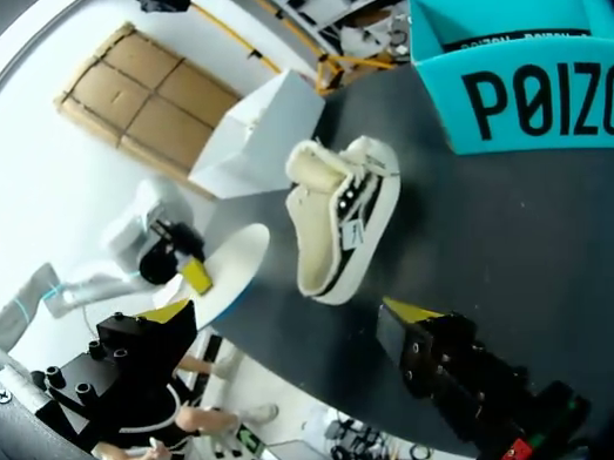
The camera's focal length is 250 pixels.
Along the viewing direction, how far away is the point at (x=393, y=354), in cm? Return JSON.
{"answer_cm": 9}

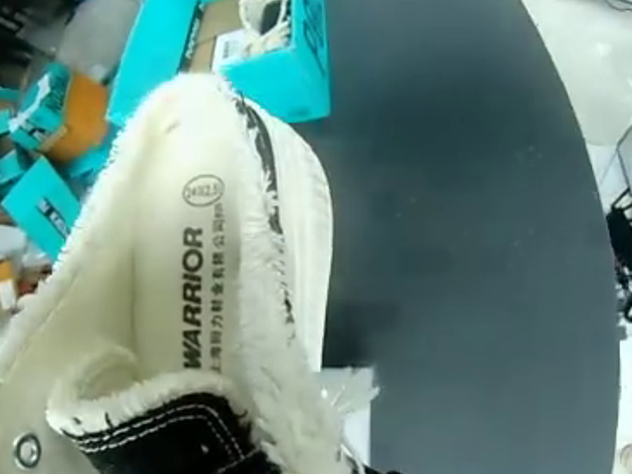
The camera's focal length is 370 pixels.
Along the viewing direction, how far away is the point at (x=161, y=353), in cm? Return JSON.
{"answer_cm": 10}

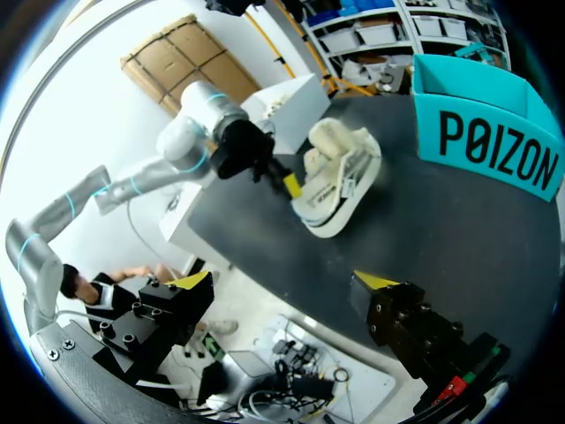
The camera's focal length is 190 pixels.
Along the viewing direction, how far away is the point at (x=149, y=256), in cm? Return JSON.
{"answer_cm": 134}

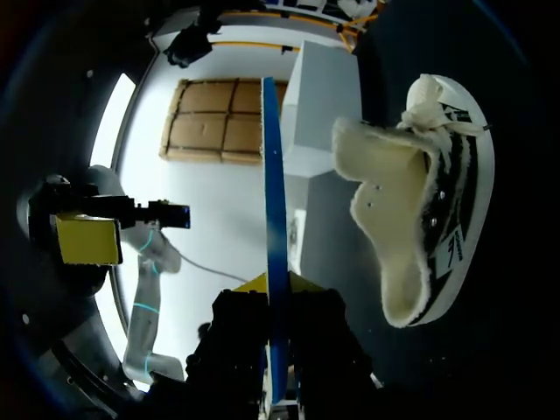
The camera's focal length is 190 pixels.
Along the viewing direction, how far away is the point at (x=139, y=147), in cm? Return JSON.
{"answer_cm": 138}

